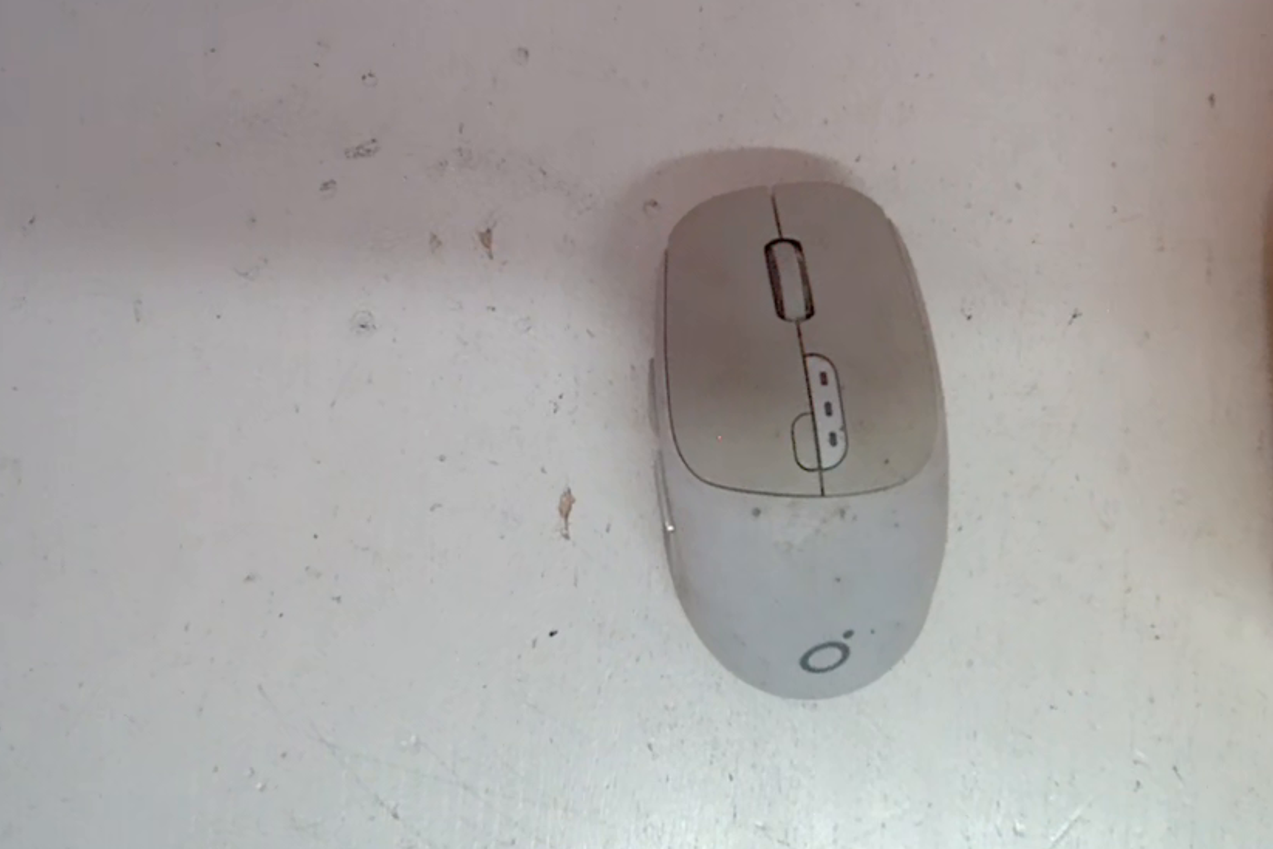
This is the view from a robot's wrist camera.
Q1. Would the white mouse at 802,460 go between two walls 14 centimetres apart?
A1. yes

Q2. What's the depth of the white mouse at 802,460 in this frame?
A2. 212 millimetres

